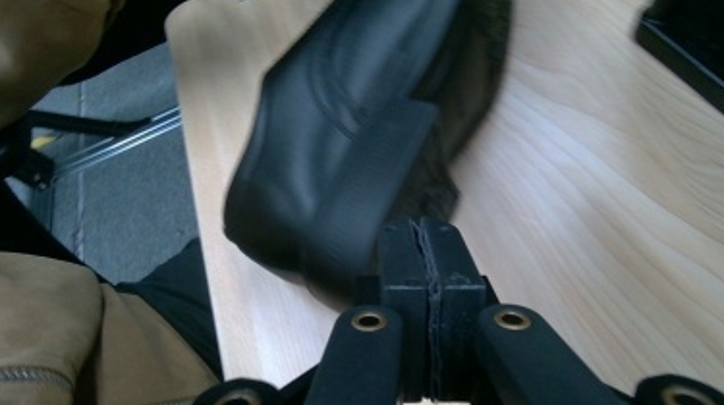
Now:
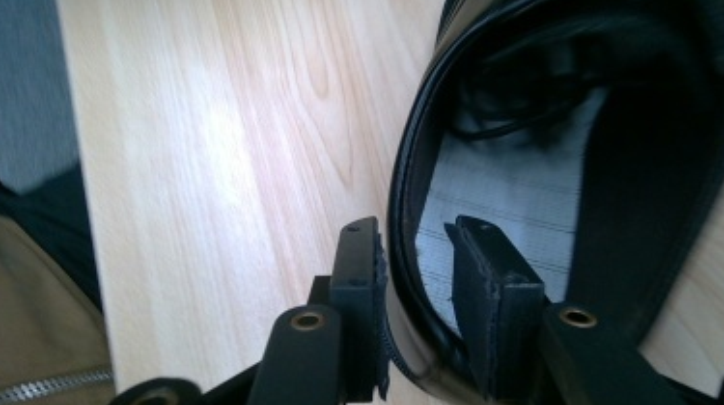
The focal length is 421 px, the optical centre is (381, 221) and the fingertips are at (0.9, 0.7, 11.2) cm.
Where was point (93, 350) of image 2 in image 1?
[200, 382]
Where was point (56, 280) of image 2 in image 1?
[170, 332]
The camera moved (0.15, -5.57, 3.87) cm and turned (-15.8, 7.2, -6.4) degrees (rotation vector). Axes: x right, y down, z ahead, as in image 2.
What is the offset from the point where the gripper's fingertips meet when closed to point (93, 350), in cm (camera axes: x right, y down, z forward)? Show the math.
Match in image 1: (200, 382)
Lens distortion: small
Corrected for the turn = (200, 382) rotated by (15.8, -7.2, 6.4) degrees = (136, 241)
Parallax in y = 241 − 350 = -109 px
Pixels from centre = 241 − 221 = 20 px
Depth = (focal length × move down − pixels from centre × move ahead) ÷ parallax = (421 × (-5.57) − 20 × 3.87) ÷ (-109) = (-2344.97 − 77.4) ÷ (-109) = -2422.37 ÷ (-109) = 22.2 cm
Right of the camera ≈ -15.4 cm
Down from the camera ≈ 6.9 cm
Offset = (right, down, depth) − fingertips = (-15.4, 6.9, 22.2) − (0.9, 0.7, 11.2) = (-16.3, 6.2, 11.0) cm
Between the fingers? no
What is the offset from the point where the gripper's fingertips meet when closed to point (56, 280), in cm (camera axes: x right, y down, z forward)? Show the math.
Match in image 1: (170, 332)
Lens distortion: small
Corrected for the turn = (170, 332) rotated by (15.8, -7.2, 6.4) degrees = (101, 189)
Parallax in y = 189 − 280 = -91 px
Pixels from centre = 189 − 221 = -32 px
Depth = (focal length × move down − pixels from centre × move ahead) ÷ parallax = (421 × (-5.57) − (-32) × 3.87) ÷ (-91) = (-2344.97 − (-123.84)) ÷ (-91) = -2221.13 ÷ (-91) = 24.4 cm
Right of the camera ≈ -19.0 cm
Down from the camera ≈ 3.5 cm
Offset = (right, down, depth) − fingertips = (-19.0, 3.5, 24.4) − (0.9, 0.7, 11.2) = (-19.9, 2.8, 13.2) cm
Between the fingers? no
